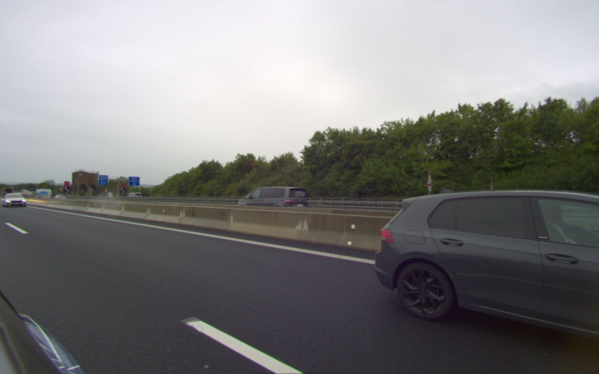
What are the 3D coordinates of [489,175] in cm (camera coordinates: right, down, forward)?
(2421, -124, 3863)

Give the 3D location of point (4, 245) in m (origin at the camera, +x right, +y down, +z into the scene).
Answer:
(-8.55, 1.69, 9.16)

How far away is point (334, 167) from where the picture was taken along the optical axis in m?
56.6

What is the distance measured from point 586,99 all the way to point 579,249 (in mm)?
57053

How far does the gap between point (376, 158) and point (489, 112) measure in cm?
1764

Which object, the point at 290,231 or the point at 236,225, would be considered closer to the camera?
the point at 290,231

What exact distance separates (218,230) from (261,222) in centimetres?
216

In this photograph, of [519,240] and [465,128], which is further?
[465,128]

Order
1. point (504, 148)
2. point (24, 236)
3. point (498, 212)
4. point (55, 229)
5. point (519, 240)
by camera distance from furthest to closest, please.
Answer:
point (504, 148), point (55, 229), point (24, 236), point (498, 212), point (519, 240)

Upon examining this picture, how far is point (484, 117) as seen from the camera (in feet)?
153

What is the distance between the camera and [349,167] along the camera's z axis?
54040 millimetres

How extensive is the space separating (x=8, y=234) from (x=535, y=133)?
5334cm

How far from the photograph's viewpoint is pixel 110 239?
9.75 meters

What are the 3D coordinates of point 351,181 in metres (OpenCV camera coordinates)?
(9.55, -0.68, 52.59)

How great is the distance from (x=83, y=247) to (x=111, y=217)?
1194cm

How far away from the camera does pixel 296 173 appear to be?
65.6 meters

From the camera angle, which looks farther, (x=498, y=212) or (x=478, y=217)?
(x=478, y=217)

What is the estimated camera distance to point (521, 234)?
278 centimetres

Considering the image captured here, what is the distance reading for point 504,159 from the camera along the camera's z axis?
1530 inches

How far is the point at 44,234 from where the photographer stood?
11.2 m

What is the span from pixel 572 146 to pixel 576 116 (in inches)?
168

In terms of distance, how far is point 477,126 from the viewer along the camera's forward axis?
41936mm

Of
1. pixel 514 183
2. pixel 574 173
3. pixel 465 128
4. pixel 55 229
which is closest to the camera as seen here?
pixel 55 229
